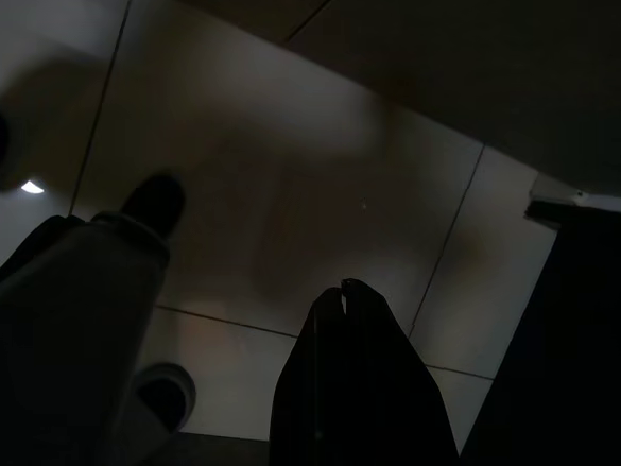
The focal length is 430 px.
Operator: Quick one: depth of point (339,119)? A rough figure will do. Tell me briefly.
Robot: 60 cm.
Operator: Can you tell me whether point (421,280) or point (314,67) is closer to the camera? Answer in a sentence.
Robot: I'd say point (314,67).
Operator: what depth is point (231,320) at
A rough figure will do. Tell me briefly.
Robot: Approximately 63 cm.
